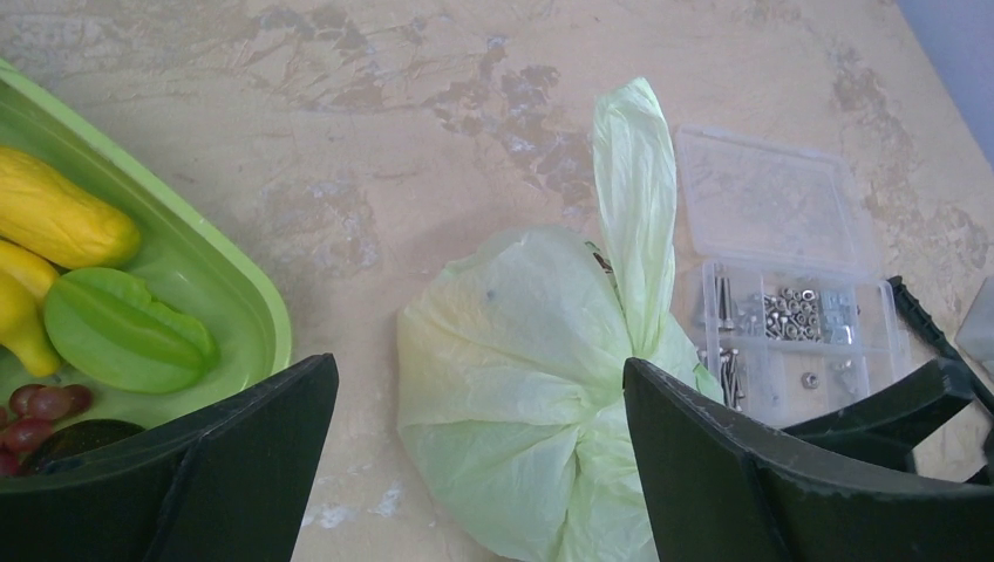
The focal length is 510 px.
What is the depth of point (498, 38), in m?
0.450
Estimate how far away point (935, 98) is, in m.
0.605
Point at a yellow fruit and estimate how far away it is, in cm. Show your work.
Location: (60, 217)
Opposite edges: (39, 254), (75, 185)
Span in pixels = sqrt((75 - 39)^2 + (254 - 185)^2) = 78 px
Actual span: about 4.5 cm
Distance = focal length * actual span / span in pixels = 510 * 4.5 / 78 = 29.4 cm
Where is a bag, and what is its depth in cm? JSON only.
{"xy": [526, 351], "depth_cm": 27.2}
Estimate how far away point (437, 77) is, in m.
0.424
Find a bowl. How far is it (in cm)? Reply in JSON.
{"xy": [239, 275], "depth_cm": 28.2}
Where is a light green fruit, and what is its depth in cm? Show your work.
Location: (123, 330)
Opposite edges: (54, 285), (193, 384)
Span in pixels = sqrt((193 - 54)^2 + (384 - 285)^2) = 171 px
Actual span: about 9.4 cm
Distance = focal length * actual span / span in pixels = 510 * 9.4 / 171 = 28.0 cm
